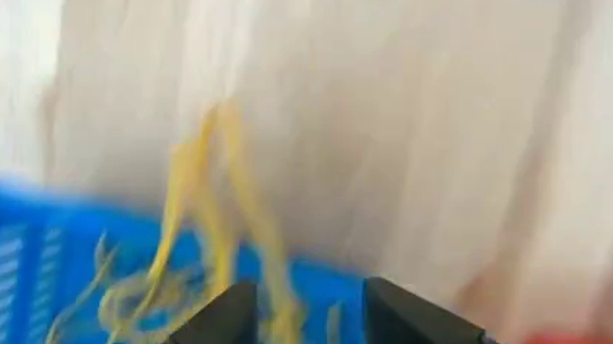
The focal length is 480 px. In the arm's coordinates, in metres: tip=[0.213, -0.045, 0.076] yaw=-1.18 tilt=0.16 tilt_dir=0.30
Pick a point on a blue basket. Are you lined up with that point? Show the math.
Blue basket: pixel (5, 266)
Where the gripper would land: (289, 231)
Gap right in the image ≈ -0.098 m
Gap up in the image ≈ -0.004 m
Image right, in the arm's axes = (cos(yaw), sin(yaw)) = (cos(-1.18), sin(-1.18)) = (0.381, -0.925)
Image up, in the arm's axes = (-sin(yaw), cos(yaw)) = (0.925, 0.381)
Move = gap right × image right + gap up × image up = -0.098 × (0.381, -0.925) + (-0.004) × (0.925, 0.381) = (-0.041, 0.089) m
New position = tip + move = (0.213, -0.045) + (-0.041, 0.089) = (0.172, 0.044) m
Distance to move = √((-0.041)² + 0.089²) = 0.098 m
Lined up (within 0.02 m)? 0.098 ≥ 0.02, so no
